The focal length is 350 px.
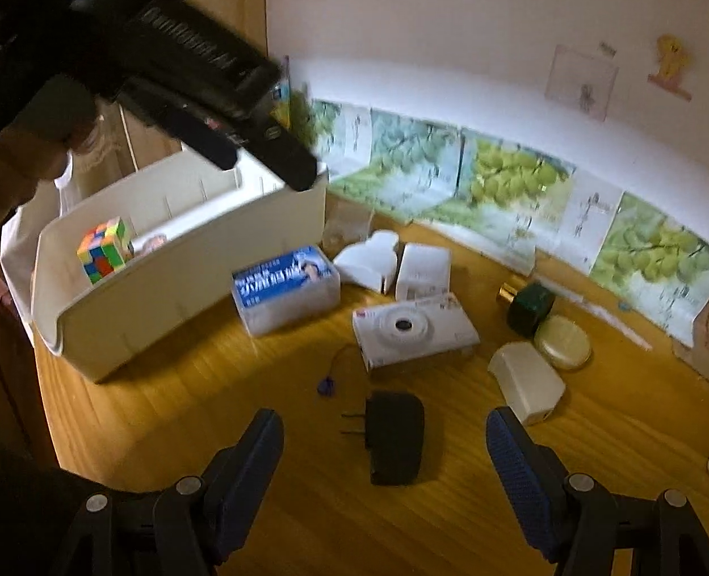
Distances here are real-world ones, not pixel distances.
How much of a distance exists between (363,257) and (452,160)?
21.7 centimetres

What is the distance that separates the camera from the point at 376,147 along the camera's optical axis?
512 mm

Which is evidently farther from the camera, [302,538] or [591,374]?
[591,374]

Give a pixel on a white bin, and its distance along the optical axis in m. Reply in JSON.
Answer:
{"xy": [182, 282], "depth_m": 0.270}

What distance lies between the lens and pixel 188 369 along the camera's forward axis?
0.26 meters

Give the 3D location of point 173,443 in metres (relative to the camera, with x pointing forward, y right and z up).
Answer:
(0.212, -0.134, -0.108)

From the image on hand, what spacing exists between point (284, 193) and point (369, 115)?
26.9 centimetres

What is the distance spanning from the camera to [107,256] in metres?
0.33

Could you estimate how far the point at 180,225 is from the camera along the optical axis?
16.97 inches

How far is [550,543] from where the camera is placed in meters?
0.05

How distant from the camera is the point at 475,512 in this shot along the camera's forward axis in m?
0.17

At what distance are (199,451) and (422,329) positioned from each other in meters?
0.18

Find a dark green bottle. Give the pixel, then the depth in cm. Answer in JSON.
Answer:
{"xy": [529, 306], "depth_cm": 25.6}

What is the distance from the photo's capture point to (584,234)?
1.140ft

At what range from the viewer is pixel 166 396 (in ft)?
0.79

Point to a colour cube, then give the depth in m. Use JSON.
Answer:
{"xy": [105, 248], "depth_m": 0.323}

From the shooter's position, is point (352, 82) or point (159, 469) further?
point (352, 82)

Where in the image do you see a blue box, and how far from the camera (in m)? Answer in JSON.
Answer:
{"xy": [287, 286], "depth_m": 0.279}

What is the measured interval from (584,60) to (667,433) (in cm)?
36.7

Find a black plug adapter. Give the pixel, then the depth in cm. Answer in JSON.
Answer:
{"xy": [395, 439], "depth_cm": 19.2}

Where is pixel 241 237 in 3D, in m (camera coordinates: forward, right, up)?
(0.294, -0.099, 0.045)

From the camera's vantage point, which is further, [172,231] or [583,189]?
[172,231]

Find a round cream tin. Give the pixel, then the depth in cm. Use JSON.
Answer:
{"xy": [563, 343], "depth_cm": 24.7}
